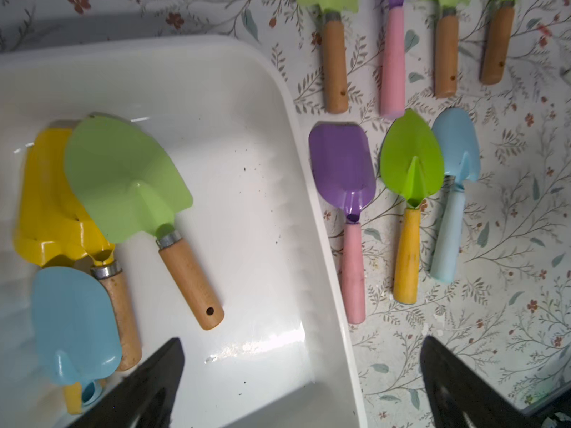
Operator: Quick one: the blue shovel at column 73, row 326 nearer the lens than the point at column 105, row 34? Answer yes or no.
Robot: Yes.
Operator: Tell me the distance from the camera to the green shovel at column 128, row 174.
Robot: Around 20.0 centimetres.
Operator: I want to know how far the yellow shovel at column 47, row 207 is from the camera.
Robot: Around 18.6 centimetres.
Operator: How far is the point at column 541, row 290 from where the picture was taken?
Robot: Around 32.6 centimetres.
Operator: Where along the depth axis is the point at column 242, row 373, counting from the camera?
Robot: Around 24.5 centimetres.
